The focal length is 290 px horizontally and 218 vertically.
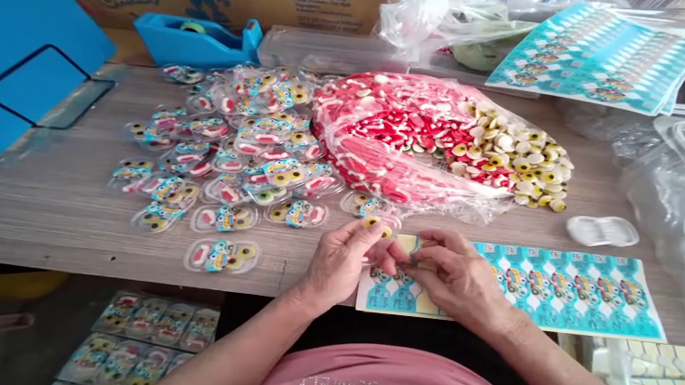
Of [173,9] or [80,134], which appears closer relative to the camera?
[80,134]

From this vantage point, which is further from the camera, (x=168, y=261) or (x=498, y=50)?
(x=498, y=50)

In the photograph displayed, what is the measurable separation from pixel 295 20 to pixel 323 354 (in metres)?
0.682

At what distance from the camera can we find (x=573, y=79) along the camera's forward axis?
15.24 inches

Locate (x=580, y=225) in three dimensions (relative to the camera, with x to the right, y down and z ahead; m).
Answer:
(0.315, 0.057, 0.372)

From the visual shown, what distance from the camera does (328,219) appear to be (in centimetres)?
38.6

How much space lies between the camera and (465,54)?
21.01 inches

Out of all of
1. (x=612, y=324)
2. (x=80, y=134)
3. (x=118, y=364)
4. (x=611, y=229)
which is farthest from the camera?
(x=118, y=364)

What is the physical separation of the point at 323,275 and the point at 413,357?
0.125 m

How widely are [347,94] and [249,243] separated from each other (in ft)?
0.950

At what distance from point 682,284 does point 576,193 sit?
17.9 centimetres

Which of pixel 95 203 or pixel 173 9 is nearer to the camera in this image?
pixel 95 203

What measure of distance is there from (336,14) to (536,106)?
0.444 metres

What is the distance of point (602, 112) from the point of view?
0.453m

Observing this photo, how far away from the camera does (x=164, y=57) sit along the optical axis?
21.08 inches

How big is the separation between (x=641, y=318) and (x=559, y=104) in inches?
18.19

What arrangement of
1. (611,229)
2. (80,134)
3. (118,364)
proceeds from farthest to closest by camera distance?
1. (118,364)
2. (80,134)
3. (611,229)

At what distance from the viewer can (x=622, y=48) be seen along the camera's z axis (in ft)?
1.368

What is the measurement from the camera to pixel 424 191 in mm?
390

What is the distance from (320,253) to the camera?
0.303 metres

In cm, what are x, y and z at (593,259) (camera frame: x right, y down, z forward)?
(31.5, 11.2, 35.6)

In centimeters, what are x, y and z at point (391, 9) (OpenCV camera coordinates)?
(7.3, -35.4, 40.3)

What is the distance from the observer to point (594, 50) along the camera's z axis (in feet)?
1.332
